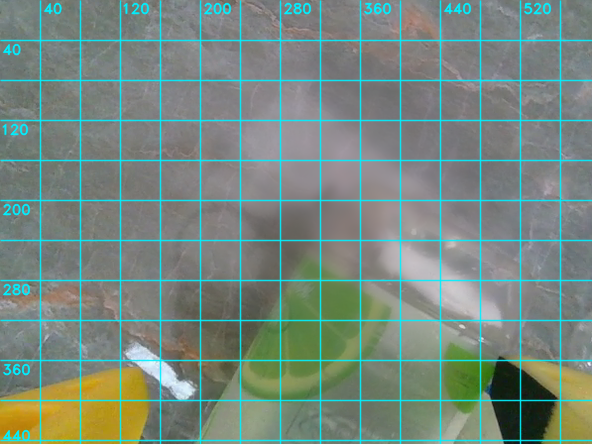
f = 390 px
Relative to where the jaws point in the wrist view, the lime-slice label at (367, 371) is 1 mm up.
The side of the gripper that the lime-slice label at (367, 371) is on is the right.
